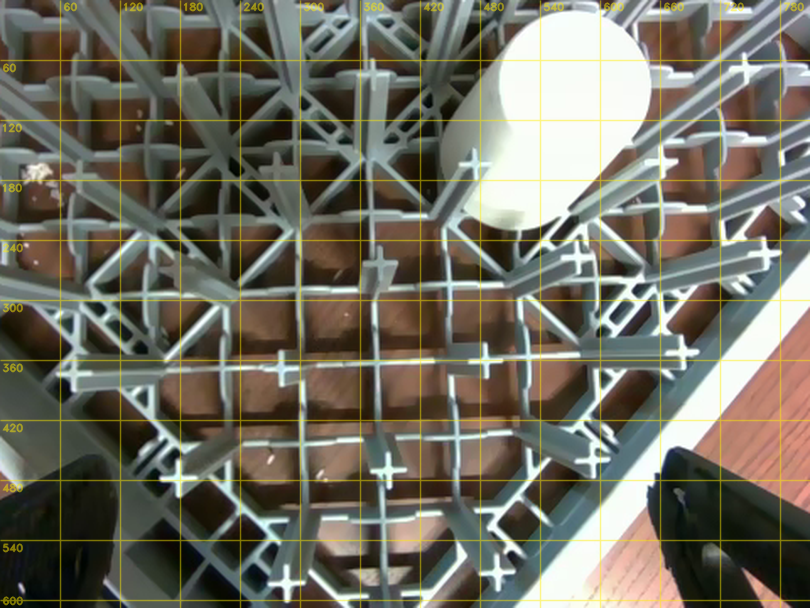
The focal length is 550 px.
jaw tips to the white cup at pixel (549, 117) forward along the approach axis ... 133 millimeters
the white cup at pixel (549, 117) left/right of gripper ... right
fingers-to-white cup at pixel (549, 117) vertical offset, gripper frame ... up by 50 millimeters
